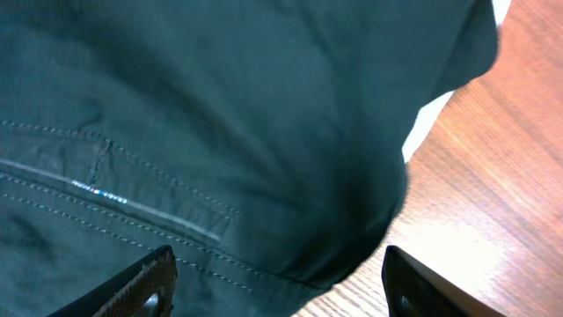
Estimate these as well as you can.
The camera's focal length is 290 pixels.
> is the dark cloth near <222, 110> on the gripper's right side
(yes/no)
no
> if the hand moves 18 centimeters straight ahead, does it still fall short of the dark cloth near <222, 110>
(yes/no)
no
